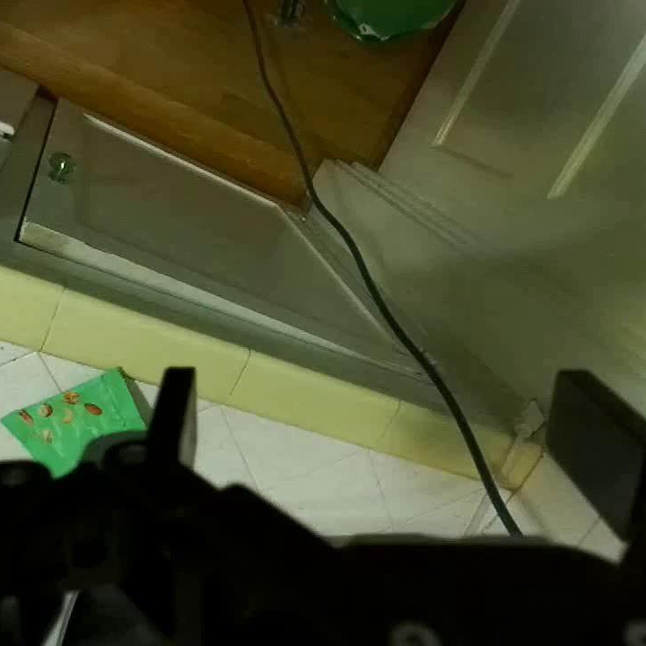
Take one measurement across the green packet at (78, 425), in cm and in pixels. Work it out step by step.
Real span ≈ 9.8 cm
Edge pixels: (26, 449), (134, 400)
Span in pixels = √((134 − 26)² + (449 − 400)²) = 119 px
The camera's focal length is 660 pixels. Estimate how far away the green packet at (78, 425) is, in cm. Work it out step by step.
Depth = focal length × real span / span in pixels = 660 × 9.8 / 119 = 54.4 cm
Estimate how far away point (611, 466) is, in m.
0.134
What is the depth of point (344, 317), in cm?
80.1
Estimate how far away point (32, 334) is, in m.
0.489
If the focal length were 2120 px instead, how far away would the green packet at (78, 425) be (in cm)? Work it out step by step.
Depth = focal length × real span / span in pixels = 2120 × 9.8 / 119 = 174.6 cm
